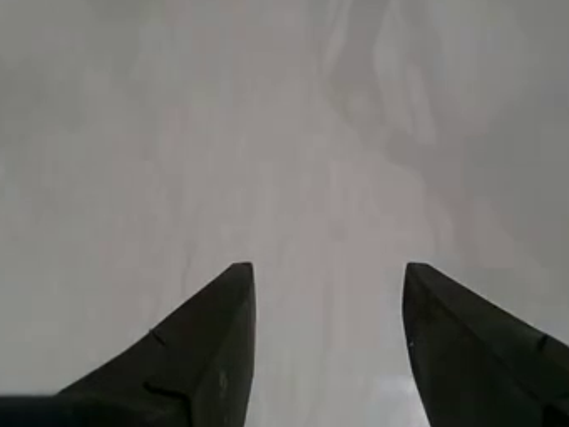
What depth does the camera see point (469, 143) at? (Unit: millimetres)
350 millimetres
What depth does the camera see point (399, 113) at? (Unit: millimetres)
364 millimetres
What depth does the camera see point (432, 360) at? (Unit: millimetres)
90 millimetres
What depth does the camera see point (568, 20) at? (Unit: millimetres)
411 millimetres
What depth does the camera see point (173, 17) at? (Unit: millimetres)
415 millimetres
